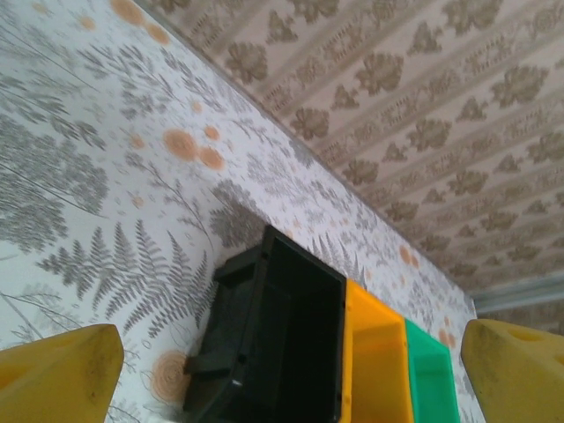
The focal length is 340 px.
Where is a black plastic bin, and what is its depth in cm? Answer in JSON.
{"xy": [267, 365], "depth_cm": 35.4}
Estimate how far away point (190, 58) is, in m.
0.46
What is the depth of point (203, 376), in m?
0.28
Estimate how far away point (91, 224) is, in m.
0.29
